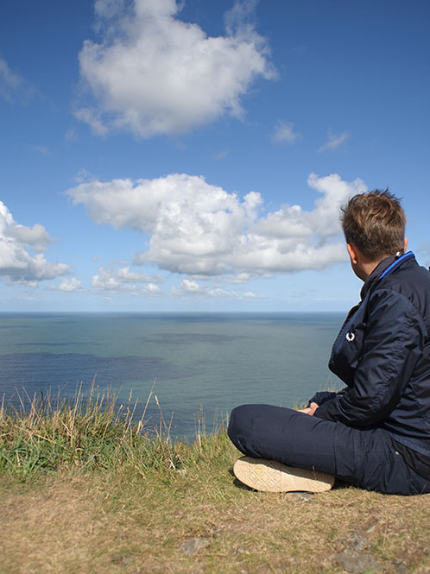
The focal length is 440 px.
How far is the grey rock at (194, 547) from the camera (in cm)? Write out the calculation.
Opposite edges: (181, 551), (210, 539)
Actual span ≈ 20.0 cm
Span in pixels = √((210 - 181)² + (551 - 539)²) = 31 px
Distance = focal length · actual span / span in pixels = 440 · 20.0 / 31 = 283.9 cm
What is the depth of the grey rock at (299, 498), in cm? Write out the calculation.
Opposite edges: (283, 495), (314, 496)
Actual span ≈ 24.3 cm
Span in pixels = √((314 - 283)² + (496 - 495)²) = 31 px
Distance = focal length · actual span / span in pixels = 440 · 24.3 / 31 = 344.9 cm
